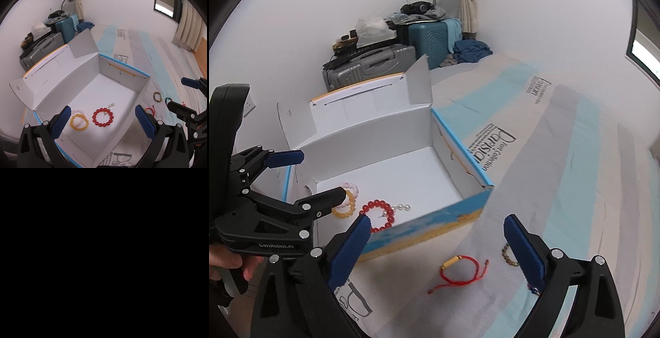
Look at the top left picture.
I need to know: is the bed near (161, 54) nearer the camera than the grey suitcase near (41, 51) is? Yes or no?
No
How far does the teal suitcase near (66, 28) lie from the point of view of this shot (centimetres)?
61.0 cm
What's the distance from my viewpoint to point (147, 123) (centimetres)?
7.0 cm
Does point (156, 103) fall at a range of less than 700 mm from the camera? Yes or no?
Yes
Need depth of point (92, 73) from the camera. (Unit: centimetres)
35.7 cm
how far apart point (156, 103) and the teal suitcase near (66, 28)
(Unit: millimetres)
975 mm
